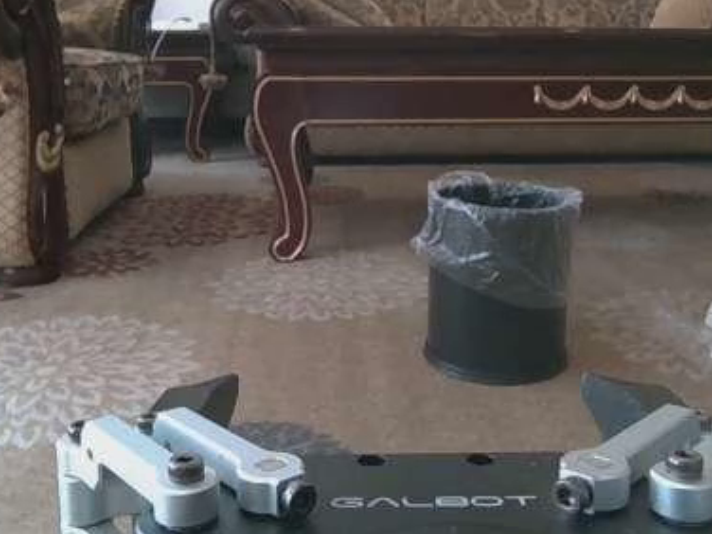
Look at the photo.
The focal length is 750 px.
Q: If I'm looking through this camera, how far away is the spot at pixel (180, 6)?
[A] 2.1 m [B] 3.4 m
A: B
Q: From the camera's viewpoint, is the spot at pixel (665, 296) closer in than the bin at (500, 279)?
[A] No [B] Yes
A: A
Q: Which has the larger distance to the camera, the spot at pixel (135, 144) or the spot at pixel (462, 182)?
[A] the spot at pixel (135, 144) [B] the spot at pixel (462, 182)
A: A
Q: Tell me the distance from the viewpoint to the spot at pixel (383, 141).
[A] 1.2 m [B] 11.7 m [C] 5.6 m [D] 2.6 m
A: D
